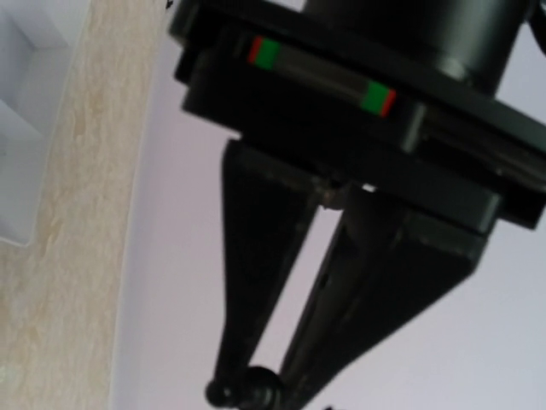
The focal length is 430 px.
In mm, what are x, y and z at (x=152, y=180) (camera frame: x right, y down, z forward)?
(-174, -37, 636)

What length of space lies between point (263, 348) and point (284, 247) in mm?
534

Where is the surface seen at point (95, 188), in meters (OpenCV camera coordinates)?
(-0.195, -0.019, 0.470)

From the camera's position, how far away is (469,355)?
587mm

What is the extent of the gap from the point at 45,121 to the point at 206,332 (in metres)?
0.384

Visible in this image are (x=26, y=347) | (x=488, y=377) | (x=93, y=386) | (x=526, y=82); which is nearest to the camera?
(x=26, y=347)

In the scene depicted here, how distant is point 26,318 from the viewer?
1.110ft

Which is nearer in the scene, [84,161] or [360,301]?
[360,301]

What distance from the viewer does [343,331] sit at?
97 mm

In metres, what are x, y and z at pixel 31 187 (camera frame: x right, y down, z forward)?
(-0.168, -0.013, 0.285)

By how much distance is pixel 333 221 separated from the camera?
24.63 inches

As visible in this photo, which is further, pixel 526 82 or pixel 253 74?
pixel 526 82

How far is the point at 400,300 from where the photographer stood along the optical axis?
9.1 cm

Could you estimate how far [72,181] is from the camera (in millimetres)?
412

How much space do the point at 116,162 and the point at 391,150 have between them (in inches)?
19.57

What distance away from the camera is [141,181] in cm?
63.6

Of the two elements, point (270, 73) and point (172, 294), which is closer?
point (270, 73)

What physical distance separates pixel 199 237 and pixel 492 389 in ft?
1.609

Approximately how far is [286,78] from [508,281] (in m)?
0.656

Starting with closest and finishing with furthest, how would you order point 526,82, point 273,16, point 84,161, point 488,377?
point 273,16 < point 84,161 < point 488,377 < point 526,82

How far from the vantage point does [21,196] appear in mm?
284

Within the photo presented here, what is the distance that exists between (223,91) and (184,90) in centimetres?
61.8

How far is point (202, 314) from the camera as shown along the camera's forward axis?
0.598 m
